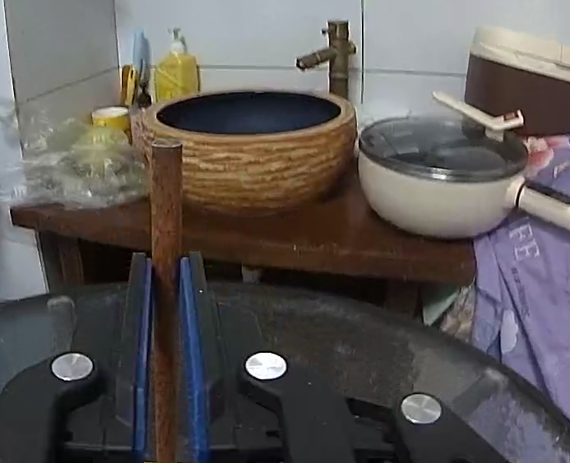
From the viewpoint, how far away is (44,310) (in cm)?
57.9

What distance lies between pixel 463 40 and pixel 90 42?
840mm

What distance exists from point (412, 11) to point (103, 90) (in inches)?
29.04

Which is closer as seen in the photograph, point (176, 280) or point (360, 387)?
point (176, 280)

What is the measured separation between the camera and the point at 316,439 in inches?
2.79

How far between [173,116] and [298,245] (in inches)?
15.10

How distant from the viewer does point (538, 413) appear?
44.4 cm

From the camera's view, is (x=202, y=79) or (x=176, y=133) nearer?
(x=176, y=133)

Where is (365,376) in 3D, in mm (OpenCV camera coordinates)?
(89, 152, 513)

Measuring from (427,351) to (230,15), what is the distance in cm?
85.5

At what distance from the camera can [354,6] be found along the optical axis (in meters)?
1.015

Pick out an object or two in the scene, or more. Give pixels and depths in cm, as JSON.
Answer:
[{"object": "brown chopstick", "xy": [166, 304], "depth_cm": 11.8}]

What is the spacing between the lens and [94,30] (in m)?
1.022

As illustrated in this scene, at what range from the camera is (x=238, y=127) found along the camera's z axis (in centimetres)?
101.8

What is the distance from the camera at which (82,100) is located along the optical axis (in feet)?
3.357

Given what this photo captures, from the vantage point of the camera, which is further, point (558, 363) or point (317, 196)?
point (317, 196)

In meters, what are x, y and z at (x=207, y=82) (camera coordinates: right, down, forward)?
(-0.178, -0.349, 1.143)

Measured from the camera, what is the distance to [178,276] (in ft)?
0.389
